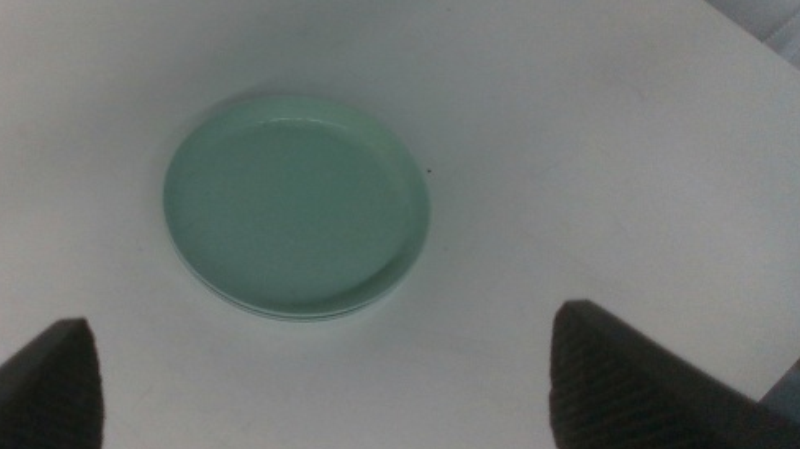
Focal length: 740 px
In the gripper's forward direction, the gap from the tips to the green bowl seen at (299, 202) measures 41.0 cm.
